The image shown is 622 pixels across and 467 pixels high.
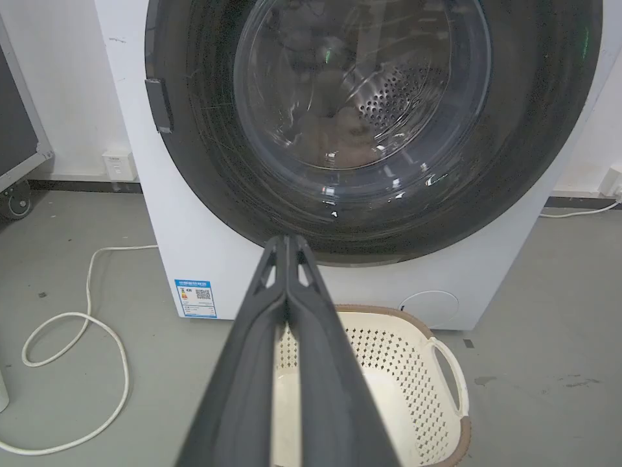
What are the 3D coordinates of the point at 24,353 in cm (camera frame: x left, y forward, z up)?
(57.9, 58.8, -24.3)

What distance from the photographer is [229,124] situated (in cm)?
40.2

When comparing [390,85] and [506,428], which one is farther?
[506,428]

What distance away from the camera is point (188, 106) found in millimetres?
368

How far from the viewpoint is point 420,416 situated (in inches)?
20.07

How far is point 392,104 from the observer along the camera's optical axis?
435mm

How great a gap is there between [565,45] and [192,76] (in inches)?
15.74

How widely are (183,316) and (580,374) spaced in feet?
2.612

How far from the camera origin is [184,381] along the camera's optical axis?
572 millimetres

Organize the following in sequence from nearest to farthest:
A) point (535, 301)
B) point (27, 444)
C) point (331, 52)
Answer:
point (331, 52) → point (27, 444) → point (535, 301)

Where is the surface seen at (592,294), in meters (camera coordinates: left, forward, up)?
(-0.695, 0.797, -0.150)

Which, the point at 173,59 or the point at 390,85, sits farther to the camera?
the point at 390,85

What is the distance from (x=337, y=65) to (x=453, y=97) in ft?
0.512

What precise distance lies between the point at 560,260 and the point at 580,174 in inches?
14.19

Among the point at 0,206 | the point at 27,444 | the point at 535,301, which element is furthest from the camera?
the point at 0,206

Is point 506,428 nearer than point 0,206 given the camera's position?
Yes

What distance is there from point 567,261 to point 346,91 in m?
0.850

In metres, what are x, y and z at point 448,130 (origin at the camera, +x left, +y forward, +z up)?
(-0.183, 0.429, 0.139)

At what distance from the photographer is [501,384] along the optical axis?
0.607 m

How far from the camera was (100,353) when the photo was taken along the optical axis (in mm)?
602

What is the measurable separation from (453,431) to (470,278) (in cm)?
25.7

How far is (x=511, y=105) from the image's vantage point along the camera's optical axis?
1.186 ft

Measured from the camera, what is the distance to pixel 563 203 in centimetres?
108.7
